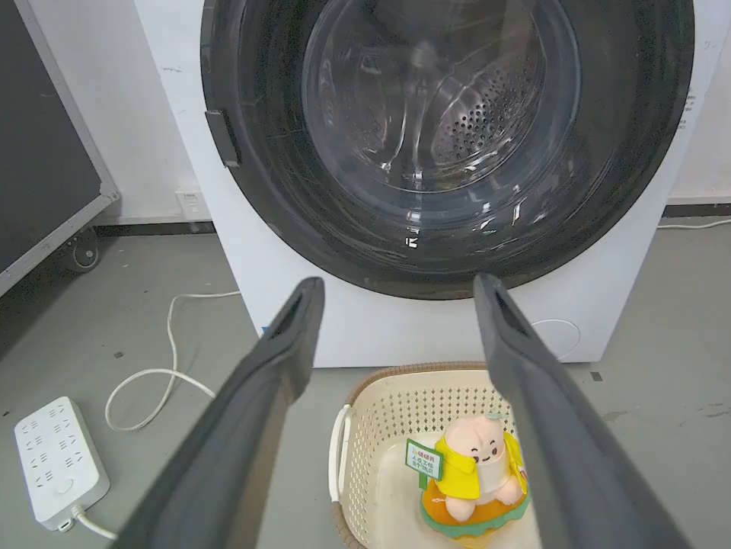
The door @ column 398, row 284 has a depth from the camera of 0.499 m.
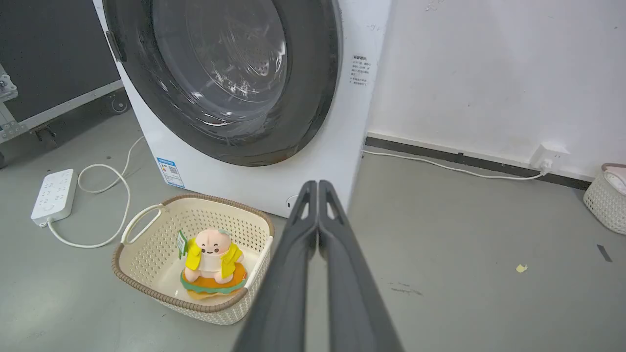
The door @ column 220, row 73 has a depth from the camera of 0.529 m.
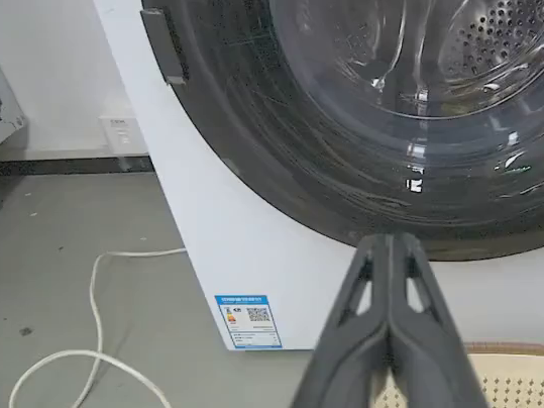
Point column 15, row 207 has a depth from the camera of 1.249 m.
